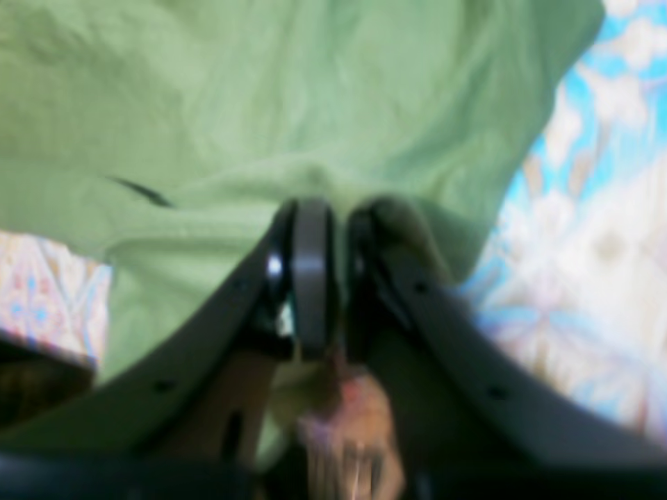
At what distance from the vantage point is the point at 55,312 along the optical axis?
0.958ft

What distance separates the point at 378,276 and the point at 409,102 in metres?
0.081

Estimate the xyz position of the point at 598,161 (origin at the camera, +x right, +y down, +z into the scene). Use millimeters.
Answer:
(88, -30, 128)

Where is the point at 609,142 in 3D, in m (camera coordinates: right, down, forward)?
(0.091, -0.036, 0.126)

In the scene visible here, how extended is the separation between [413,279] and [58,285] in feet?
1.014

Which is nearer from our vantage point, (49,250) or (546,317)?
(546,317)

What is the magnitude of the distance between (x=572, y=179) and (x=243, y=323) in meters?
0.121

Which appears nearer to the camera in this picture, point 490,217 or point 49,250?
point 490,217

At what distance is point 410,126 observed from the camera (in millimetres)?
140

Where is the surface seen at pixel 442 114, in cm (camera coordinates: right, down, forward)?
(3.8, -4.8, 13.4)

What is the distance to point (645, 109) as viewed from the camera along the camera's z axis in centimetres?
12.1

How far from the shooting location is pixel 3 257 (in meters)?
0.330

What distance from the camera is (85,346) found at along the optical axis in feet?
0.898

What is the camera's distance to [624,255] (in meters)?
0.126

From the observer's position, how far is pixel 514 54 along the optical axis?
0.414 ft

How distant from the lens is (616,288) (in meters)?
0.127

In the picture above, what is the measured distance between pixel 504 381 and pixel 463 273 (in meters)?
0.086

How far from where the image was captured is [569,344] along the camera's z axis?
0.439ft

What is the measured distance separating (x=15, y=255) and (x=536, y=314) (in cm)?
39.0

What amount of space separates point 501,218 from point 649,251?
1.77 inches
